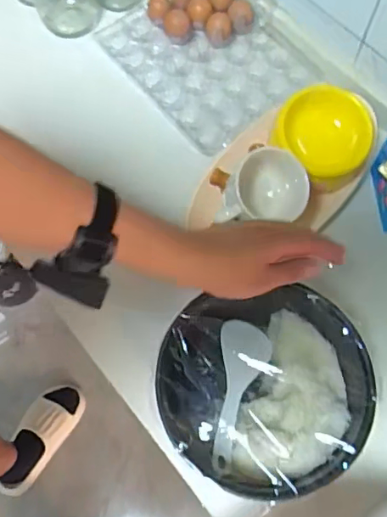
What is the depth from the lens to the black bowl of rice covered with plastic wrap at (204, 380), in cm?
55.2
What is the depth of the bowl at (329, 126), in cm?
65.9
